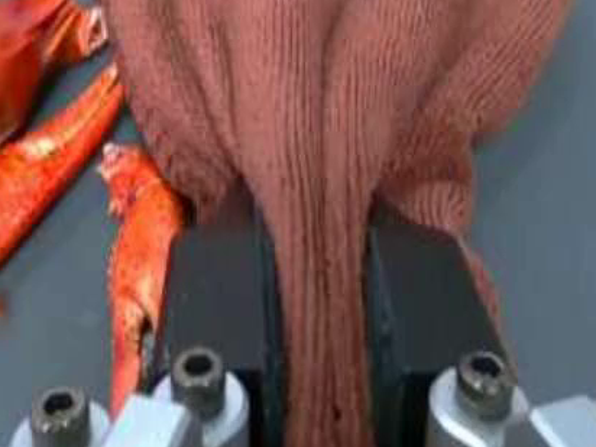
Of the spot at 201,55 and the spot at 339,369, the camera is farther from the spot at 201,55.
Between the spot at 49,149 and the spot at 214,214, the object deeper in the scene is the spot at 49,149.
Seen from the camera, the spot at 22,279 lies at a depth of five inches.
